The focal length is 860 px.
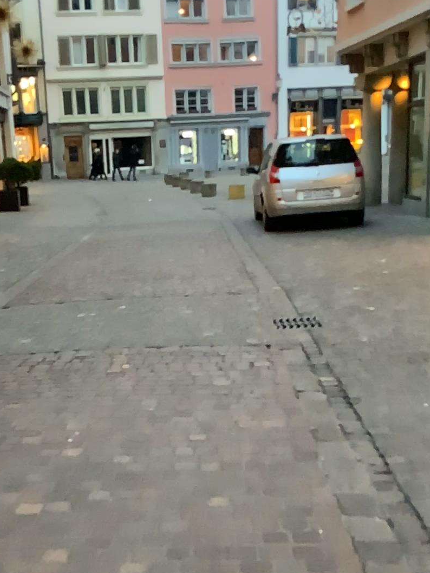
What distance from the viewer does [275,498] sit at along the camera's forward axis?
3.28m

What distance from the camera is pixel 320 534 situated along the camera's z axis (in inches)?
116

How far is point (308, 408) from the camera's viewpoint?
14.6 feet

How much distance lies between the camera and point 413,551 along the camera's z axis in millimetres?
2820

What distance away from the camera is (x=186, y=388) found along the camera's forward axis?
4.85 meters

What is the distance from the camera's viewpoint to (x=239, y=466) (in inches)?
144

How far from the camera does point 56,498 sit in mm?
3325

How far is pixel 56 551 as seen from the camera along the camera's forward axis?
9.36 feet
